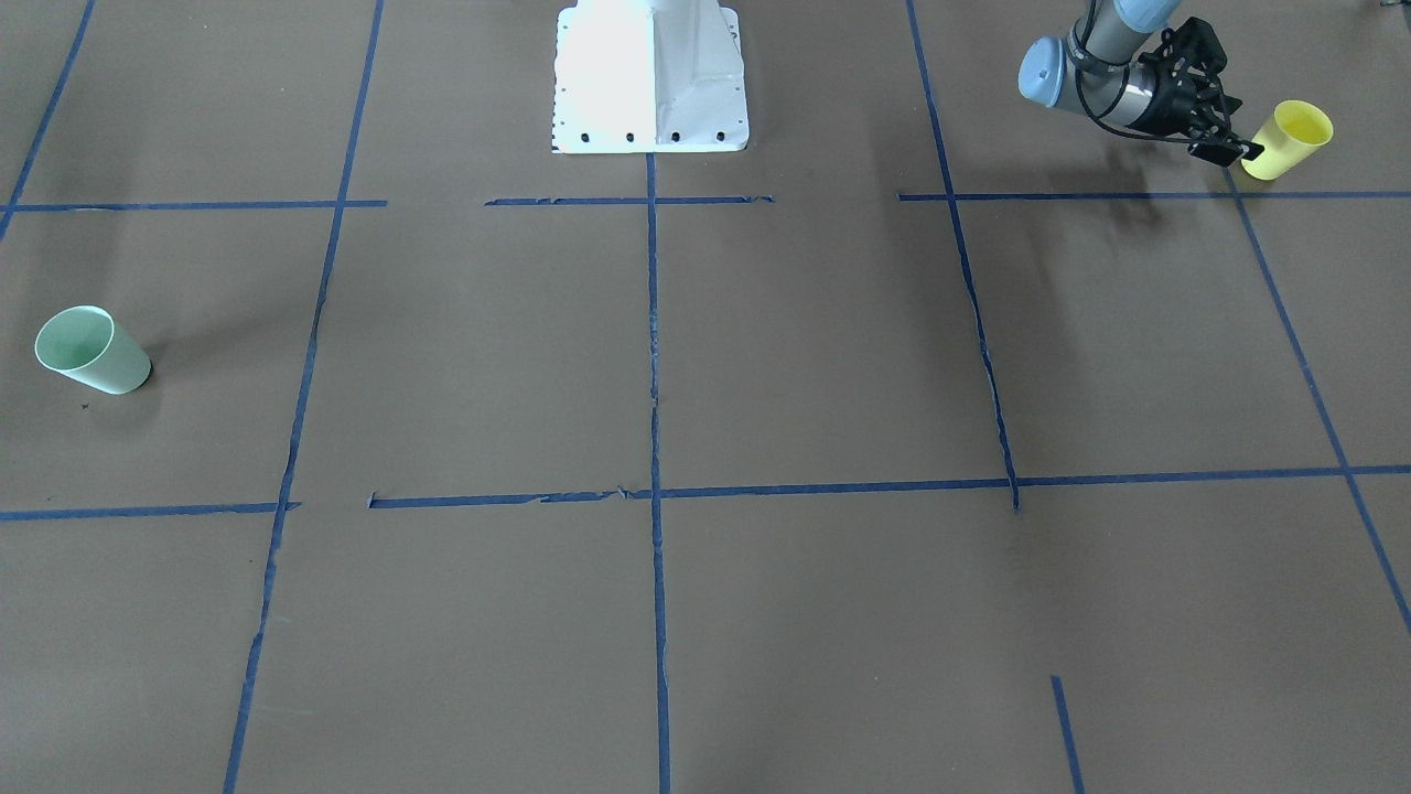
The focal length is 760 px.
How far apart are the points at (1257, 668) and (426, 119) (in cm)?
118.0
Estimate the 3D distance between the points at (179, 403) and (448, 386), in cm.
29.4
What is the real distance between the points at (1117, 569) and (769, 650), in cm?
38.7
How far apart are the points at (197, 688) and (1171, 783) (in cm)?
94.4
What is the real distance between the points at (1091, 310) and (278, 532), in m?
0.985
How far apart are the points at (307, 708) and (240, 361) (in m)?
0.404
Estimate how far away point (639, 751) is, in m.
0.728
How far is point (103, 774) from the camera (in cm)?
70.2
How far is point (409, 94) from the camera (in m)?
1.055
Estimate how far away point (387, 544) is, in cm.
80.2
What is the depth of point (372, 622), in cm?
77.0
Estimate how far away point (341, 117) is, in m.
1.028
